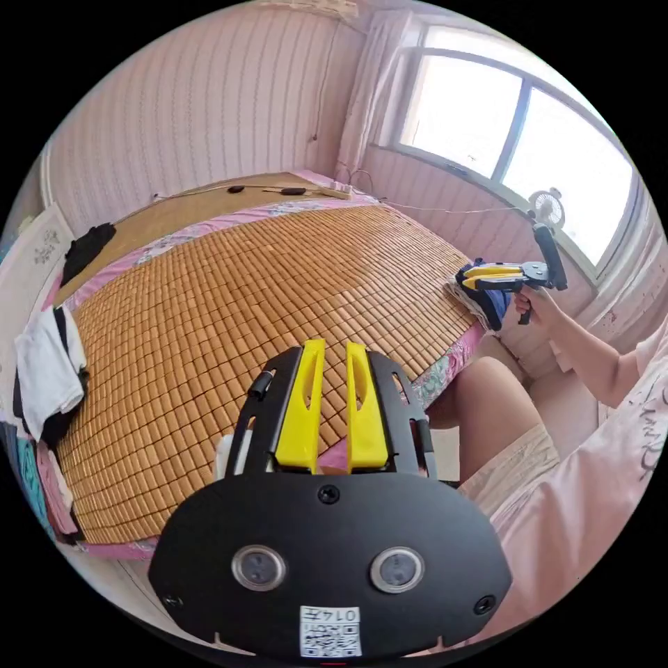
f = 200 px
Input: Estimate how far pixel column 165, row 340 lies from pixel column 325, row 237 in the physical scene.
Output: 21.6 inches
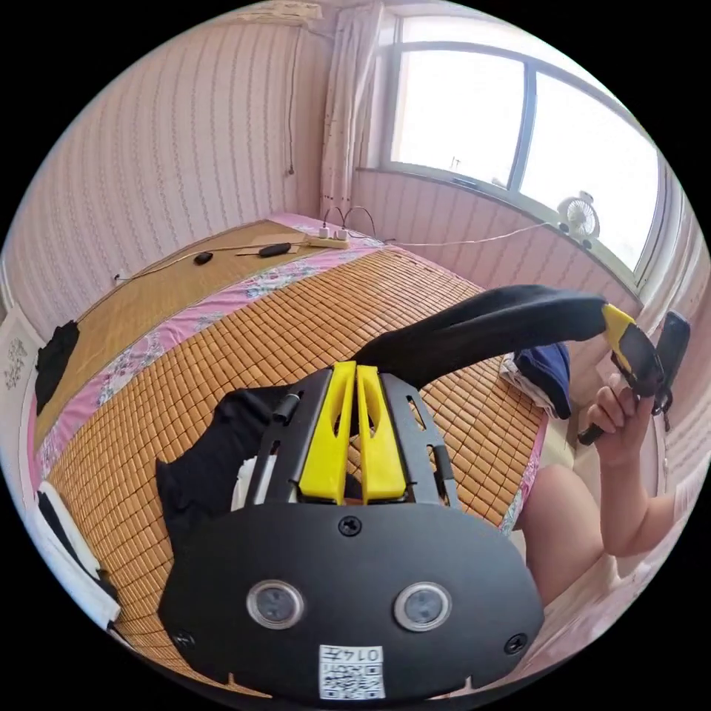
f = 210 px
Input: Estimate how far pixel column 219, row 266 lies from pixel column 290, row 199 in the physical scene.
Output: 38.3 inches
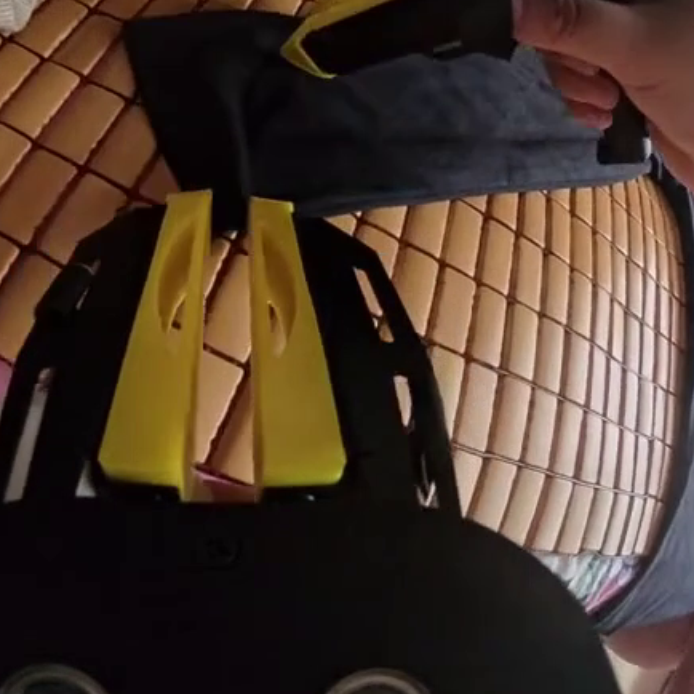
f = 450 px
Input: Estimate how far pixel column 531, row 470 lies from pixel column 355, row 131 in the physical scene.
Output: 6.9 inches
